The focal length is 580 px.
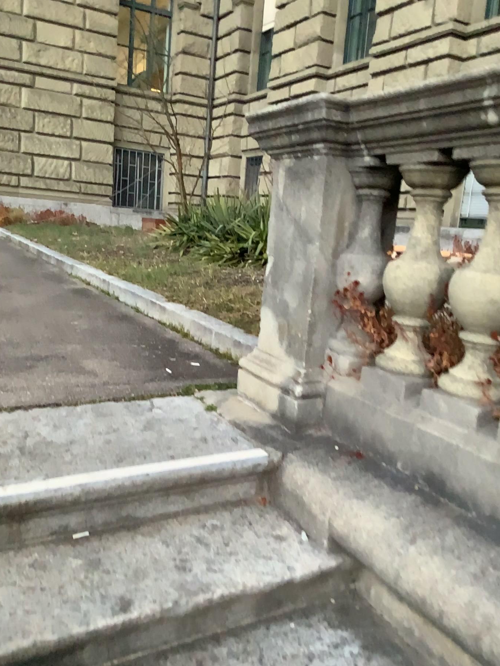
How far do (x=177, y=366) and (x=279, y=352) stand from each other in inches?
28.8

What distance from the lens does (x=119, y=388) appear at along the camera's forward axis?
7.51 feet

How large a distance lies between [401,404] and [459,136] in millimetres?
744

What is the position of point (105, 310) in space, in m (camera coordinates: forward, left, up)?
(3.90, 0.96, 0.15)

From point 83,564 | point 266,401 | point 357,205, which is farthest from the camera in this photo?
point 266,401

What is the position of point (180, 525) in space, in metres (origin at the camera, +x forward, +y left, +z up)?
(1.61, 0.19, -0.53)

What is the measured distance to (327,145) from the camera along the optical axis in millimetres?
1849

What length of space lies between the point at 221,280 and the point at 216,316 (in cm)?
103

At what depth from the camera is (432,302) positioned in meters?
1.68

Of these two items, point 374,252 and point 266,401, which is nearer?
point 374,252

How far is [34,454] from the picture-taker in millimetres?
1643

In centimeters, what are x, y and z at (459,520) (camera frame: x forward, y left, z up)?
(144, -51, -46)

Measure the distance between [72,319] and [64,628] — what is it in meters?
2.53

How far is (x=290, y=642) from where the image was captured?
1.44 metres

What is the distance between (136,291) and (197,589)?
3146 mm

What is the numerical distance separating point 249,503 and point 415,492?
498mm

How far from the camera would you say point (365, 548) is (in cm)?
141

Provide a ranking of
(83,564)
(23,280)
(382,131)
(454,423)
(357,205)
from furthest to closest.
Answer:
(23,280) → (357,205) → (382,131) → (454,423) → (83,564)

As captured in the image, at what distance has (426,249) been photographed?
1.73 metres

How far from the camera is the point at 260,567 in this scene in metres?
1.49

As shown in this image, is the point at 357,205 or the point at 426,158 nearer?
the point at 426,158

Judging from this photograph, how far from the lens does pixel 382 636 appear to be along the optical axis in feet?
4.84

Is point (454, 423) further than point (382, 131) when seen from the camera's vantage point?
No
